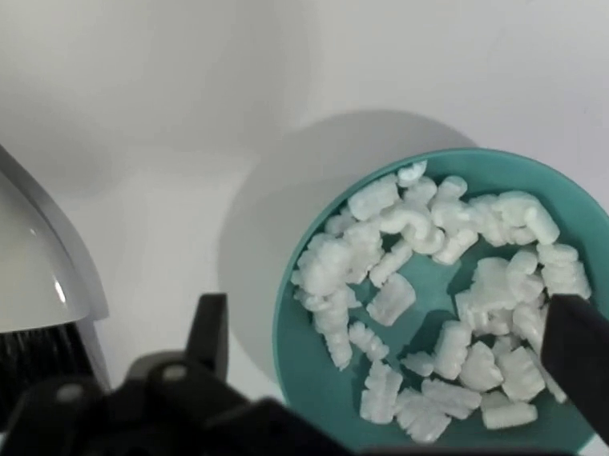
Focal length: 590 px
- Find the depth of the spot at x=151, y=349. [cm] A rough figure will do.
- Somewhere near 33 cm.
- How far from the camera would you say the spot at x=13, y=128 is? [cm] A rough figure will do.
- The spot at x=13, y=128 sits about 31 cm away.
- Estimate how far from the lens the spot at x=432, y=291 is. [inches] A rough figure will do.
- Estimated at 13 in.
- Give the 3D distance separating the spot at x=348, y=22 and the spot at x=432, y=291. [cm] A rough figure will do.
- That's roughly 15 cm.
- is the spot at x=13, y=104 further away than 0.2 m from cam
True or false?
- true
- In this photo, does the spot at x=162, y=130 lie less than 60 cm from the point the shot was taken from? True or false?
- true
